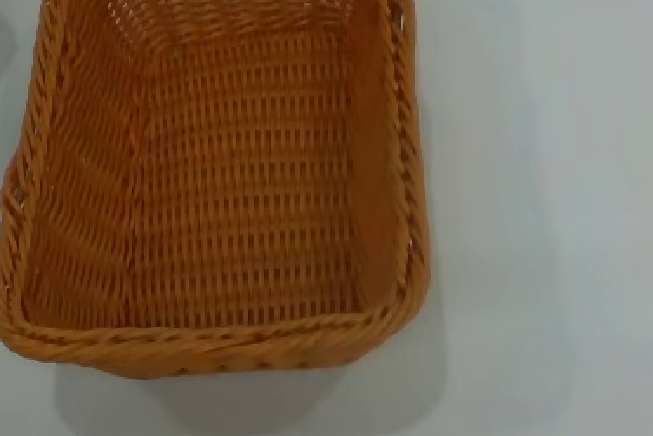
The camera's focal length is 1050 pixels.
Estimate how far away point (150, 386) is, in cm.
54.7
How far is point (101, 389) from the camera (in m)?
0.551
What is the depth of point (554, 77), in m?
0.608
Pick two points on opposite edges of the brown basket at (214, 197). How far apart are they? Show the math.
True size ≈ 19.8 cm
Edges: (23, 136), (416, 112)
Size in the image = √((416 − 23)² + (136 − 112)²) = 394 px
